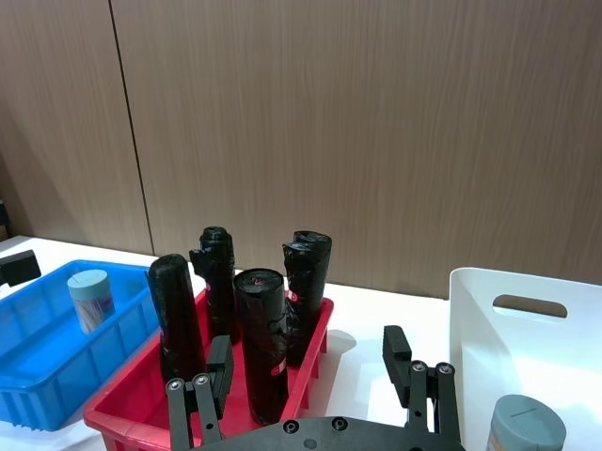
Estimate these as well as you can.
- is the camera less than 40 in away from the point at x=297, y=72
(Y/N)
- Y
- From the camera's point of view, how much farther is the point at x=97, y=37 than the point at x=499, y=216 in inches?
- 3.8 in
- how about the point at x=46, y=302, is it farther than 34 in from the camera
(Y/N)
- N
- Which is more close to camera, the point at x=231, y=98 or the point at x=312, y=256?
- The point at x=312, y=256
